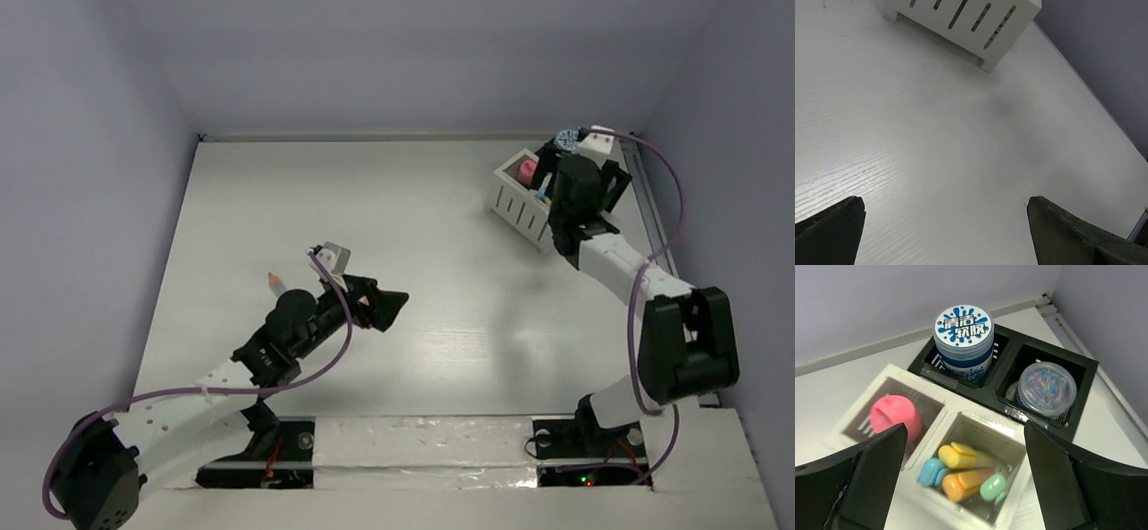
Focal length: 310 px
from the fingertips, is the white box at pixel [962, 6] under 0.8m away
yes
